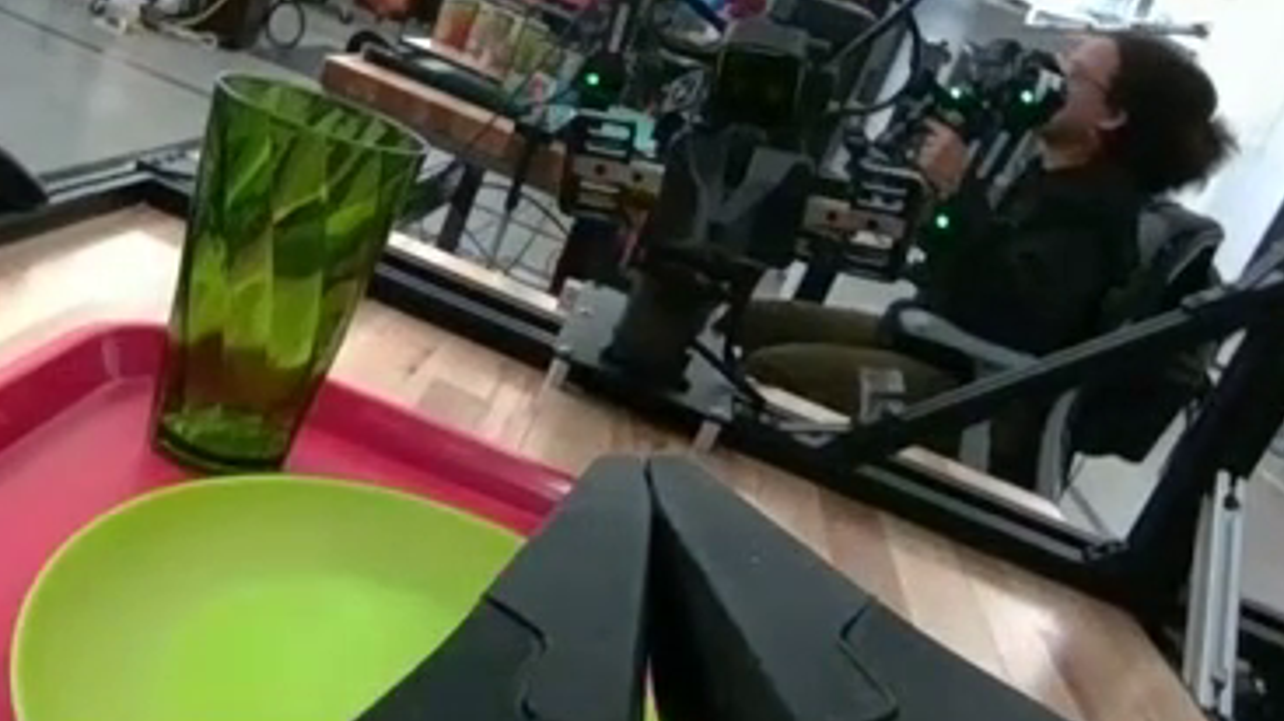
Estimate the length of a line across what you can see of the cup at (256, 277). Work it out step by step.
Actual span ≈ 7.1 cm
Edge pixels: (184, 260), (357, 303)
Span in the image = √((357 − 184)² + (303 − 260)²) = 178 px
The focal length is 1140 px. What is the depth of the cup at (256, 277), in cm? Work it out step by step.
Depth = focal length × actual span / span in the image = 1140 × 7.1 / 178 = 45.5 cm
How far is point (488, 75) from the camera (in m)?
2.007
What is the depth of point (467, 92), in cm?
192.6
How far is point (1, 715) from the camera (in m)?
0.318
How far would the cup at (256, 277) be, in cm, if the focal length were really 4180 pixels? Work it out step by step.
Depth = focal length × actual span / span in the image = 4180 × 7.1 / 178 = 166.7 cm
